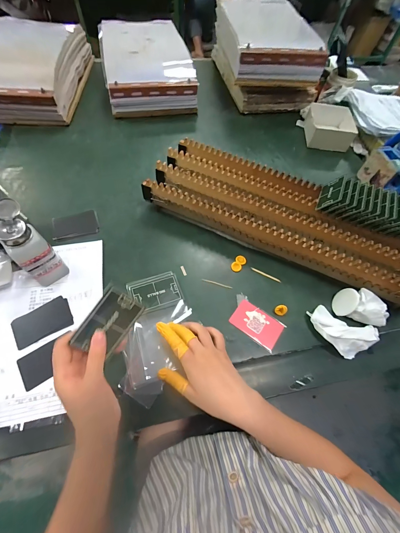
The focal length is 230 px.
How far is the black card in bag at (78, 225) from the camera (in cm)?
50.4
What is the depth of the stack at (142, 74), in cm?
75.9
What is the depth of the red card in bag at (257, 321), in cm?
41.8
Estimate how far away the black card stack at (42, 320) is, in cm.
39.7
